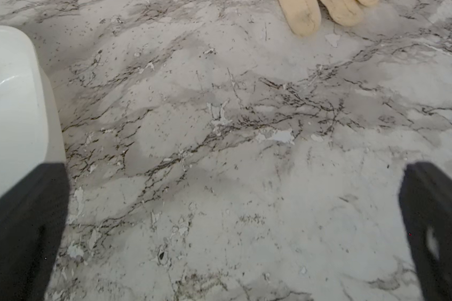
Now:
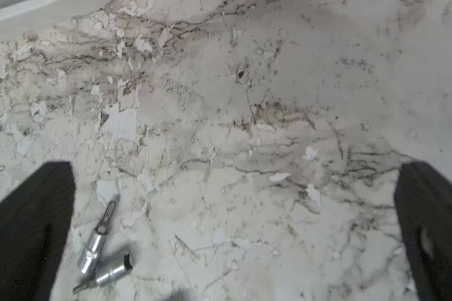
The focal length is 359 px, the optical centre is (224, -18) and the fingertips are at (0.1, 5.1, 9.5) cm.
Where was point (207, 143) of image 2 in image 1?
out of view
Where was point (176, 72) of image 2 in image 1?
[106, 270]
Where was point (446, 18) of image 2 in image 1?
[309, 161]
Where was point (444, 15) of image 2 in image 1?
[308, 159]
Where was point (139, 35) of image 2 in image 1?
[71, 242]
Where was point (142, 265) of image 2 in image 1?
out of view
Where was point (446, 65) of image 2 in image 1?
[317, 201]
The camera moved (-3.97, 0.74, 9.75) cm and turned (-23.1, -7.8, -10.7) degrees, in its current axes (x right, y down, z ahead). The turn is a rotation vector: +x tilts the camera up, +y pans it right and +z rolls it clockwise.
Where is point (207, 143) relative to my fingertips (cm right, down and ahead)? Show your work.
In image 1: out of view, so can't triangulate
Depth by eye: about 21.5 cm
Right of the camera: about -1.0 cm
Down from the camera: about 9.0 cm
Offset = (right, down, depth) - fingertips = (-1.0, 9.0, 21.5) - (0.1, 5.1, 9.5) = (-1.1, 3.9, 12.0) cm
If I closed now, would that point be between the fingertips? no
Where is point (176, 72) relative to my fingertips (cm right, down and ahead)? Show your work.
In image 1: (106, 270)
Lens distortion: small
With the camera's turn undone = (106, 270) rotated by (23.1, 7.8, 10.7) degrees = (146, 62)
Shift in x = 146 - 176 = -30 px
Pixels from centre = 146 - 224 = -78 px
Depth = (focal length * move right - pixels from centre * move ahead) / shift = (359 * (-3.97) - (-78) * 9.75) / (-30) = (-1425.23 - (-760.5)) / (-30) = -664.73 / (-30) = 22.2 cm
Right of the camera: about -3.0 cm
Down from the camera: about 5.3 cm
Offset = (right, down, depth) - fingertips = (-3.0, 5.3, 22.2) - (0.1, 5.1, 9.5) = (-3.1, 0.2, 12.7) cm
If I closed now, would that point be between the fingertips? no
